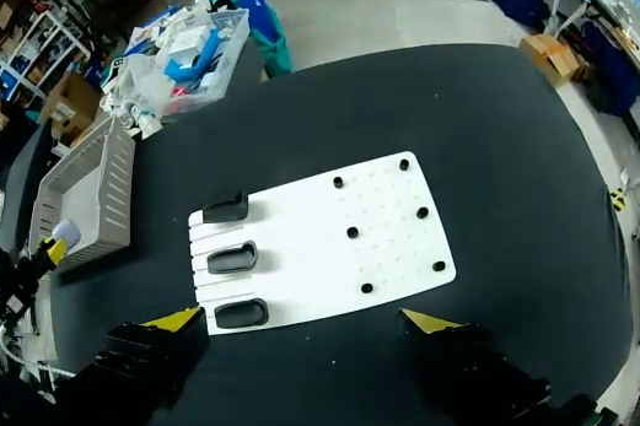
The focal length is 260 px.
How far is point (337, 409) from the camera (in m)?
0.231
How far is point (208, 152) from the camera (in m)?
0.364
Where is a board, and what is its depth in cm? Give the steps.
Position in the image: (321, 242)
Edges: (297, 181), (335, 314)
Apparent size = √((335 − 297)² + (314 − 181)²) = 138 px
Actual size ≈ 15.9 cm
Distance from the camera = focal length × actual size / apparent size = 260 × 15.9 / 138 = 30.0 cm
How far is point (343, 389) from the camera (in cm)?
23.7
